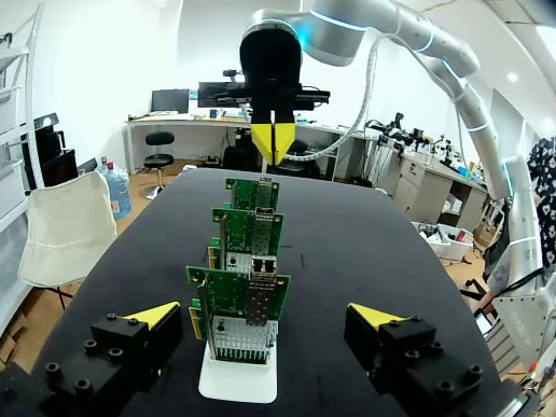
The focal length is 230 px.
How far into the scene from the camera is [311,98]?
25.2cm

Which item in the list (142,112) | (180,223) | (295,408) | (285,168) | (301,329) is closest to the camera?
(295,408)

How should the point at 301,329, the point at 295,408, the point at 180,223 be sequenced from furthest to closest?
the point at 180,223, the point at 301,329, the point at 295,408

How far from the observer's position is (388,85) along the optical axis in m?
2.500

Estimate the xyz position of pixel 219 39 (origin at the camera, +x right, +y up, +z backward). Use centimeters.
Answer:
(-72.5, 227.7, -233.1)

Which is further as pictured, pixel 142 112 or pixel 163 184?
pixel 142 112

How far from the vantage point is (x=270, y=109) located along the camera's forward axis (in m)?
0.248

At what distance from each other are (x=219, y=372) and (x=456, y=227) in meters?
2.626

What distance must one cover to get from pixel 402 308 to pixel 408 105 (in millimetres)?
3228

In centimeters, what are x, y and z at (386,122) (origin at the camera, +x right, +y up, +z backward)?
(149.3, 119.6, -270.8)

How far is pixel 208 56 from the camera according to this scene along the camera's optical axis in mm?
2444

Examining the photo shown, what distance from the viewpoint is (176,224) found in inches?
16.74

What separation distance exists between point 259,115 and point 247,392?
0.973ft

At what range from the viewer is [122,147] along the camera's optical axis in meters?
2.230

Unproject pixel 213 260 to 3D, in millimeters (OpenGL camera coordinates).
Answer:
(-65, -52, -219)

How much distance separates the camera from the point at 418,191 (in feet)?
5.582

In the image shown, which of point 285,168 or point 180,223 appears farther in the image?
point 285,168

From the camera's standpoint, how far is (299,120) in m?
2.587

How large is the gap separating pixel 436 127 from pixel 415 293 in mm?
3408

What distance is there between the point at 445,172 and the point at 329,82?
1.803 metres

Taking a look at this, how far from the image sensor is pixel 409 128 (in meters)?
2.684

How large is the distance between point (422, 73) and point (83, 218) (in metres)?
3.945

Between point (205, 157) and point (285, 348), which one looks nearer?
point (285, 348)
